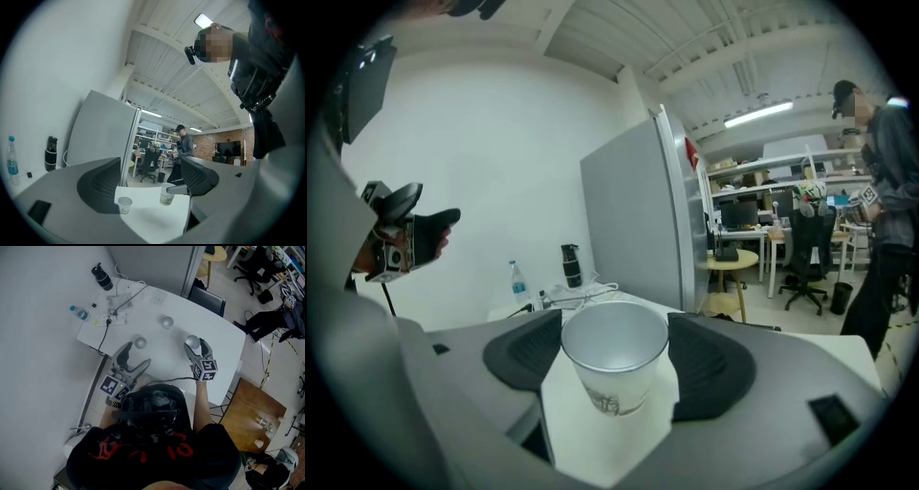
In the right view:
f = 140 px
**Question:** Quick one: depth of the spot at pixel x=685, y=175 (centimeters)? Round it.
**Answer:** About 49 cm.

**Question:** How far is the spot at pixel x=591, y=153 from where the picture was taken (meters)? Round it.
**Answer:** About 0.73 m.

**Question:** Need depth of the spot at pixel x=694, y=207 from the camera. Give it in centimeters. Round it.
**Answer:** About 54 cm.

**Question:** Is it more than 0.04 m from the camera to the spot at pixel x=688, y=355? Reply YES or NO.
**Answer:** YES.

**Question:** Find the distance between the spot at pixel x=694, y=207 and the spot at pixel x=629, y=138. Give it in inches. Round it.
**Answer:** About 16 in.

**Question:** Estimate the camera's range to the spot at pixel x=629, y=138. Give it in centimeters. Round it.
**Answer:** About 56 cm.

